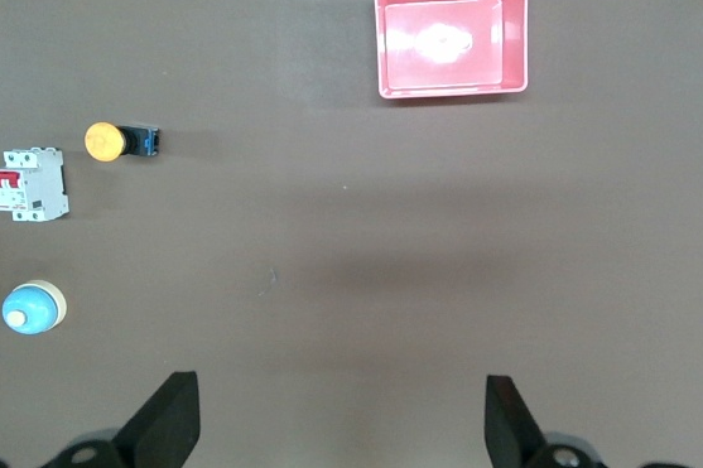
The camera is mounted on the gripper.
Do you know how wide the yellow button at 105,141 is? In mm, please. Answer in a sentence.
For the yellow button at 105,141, the width is 39 millimetres.
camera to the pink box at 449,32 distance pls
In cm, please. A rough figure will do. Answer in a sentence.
In this image, the depth of the pink box at 449,32 is roughly 53 centimetres.
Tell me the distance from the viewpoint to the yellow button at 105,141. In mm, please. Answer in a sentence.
The distance between the lens and the yellow button at 105,141 is 483 millimetres.
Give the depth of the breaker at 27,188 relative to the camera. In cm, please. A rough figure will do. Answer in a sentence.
The camera sees the breaker at 27,188 at a depth of 51 centimetres.
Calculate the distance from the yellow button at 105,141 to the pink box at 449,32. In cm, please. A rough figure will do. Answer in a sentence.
The distance of the yellow button at 105,141 from the pink box at 449,32 is about 37 centimetres.
